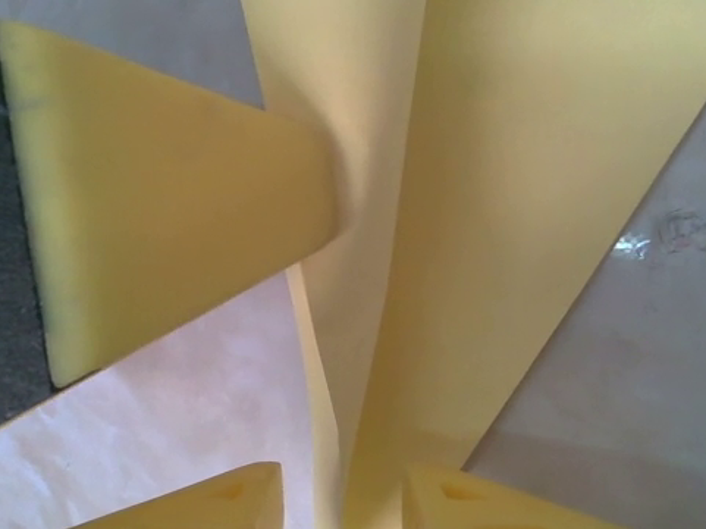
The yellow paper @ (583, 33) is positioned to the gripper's right.
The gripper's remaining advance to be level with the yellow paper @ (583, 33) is three centimetres.
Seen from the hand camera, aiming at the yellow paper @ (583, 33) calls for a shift up.
